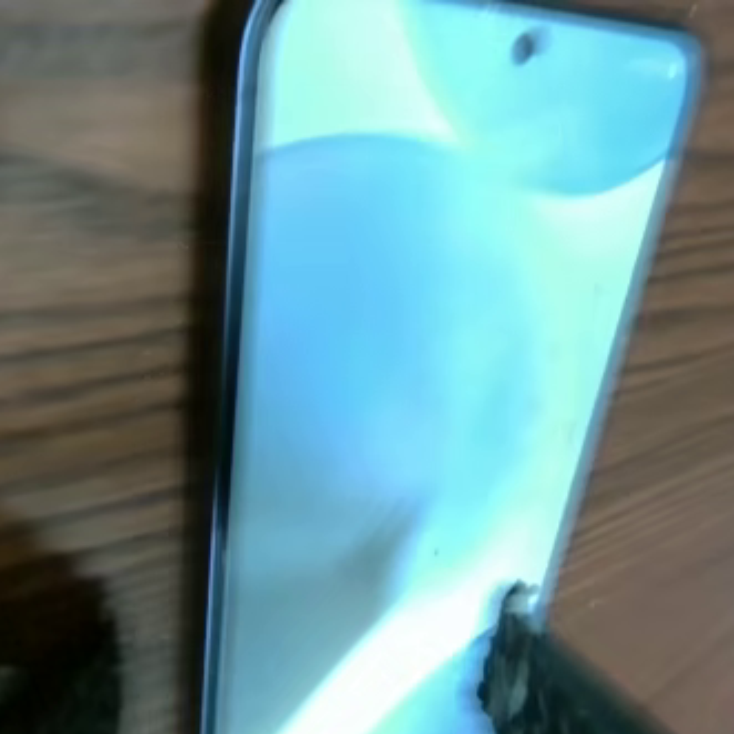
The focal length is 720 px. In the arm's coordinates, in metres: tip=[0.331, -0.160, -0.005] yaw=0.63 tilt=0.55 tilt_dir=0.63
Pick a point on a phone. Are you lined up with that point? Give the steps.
Phone: pixel (460, 125)
Where the gripper would land: (246, 626)
Offset right in the picture: about 0.029 m
Offset up in the picture: about 0.065 m
Picture right, in the arm's axes = (cos(yaw), sin(yaw)) = (cos(0.63), sin(0.63)) = (0.808, 0.589)
Picture up, in the arm's axes = (-sin(yaw), cos(yaw)) = (-0.589, 0.808)
Move = offset right * picture right + offset up * picture up = 0.029 * (0.808, 0.589) + 0.065 * (-0.589, 0.808) = (-0.015, 0.070) m
Target = tip + move = (0.331, -0.160) + (-0.015, 0.070) = (0.316, -0.090) m
Length of the move = sqrt((-0.015)^2 + 0.070^2) = 0.072 m
Lined up (within 0.02 m)? 0.072 >= 0.02, so no
